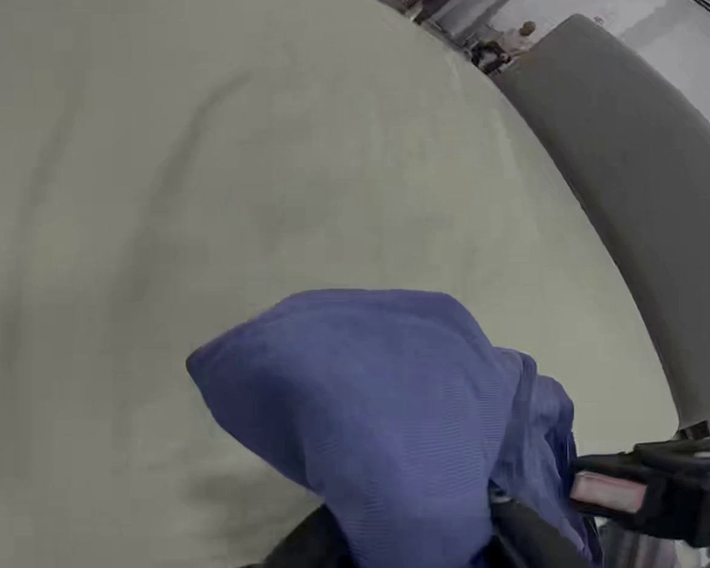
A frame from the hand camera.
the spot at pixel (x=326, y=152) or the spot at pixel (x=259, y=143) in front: The spot at pixel (x=259, y=143)
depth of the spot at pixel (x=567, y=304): 16.4 inches
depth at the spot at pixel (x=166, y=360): 5.7 inches
